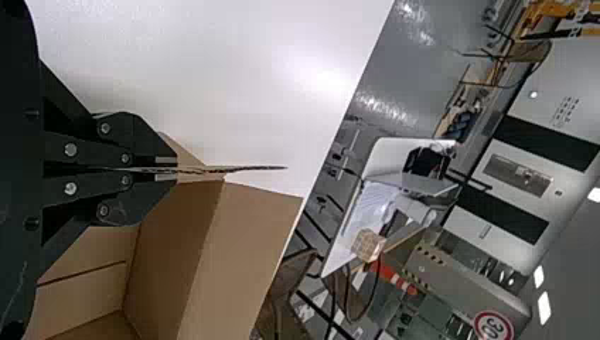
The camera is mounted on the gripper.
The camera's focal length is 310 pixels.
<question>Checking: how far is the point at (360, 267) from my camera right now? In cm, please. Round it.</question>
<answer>460 centimeters.</answer>
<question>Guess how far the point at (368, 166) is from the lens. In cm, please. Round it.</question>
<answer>106 centimeters.</answer>
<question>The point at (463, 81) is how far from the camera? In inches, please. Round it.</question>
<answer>155 inches.</answer>
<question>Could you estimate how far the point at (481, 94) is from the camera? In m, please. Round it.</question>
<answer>4.91 meters.</answer>
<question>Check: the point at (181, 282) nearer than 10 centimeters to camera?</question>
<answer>No.</answer>
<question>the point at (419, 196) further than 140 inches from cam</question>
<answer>No.</answer>
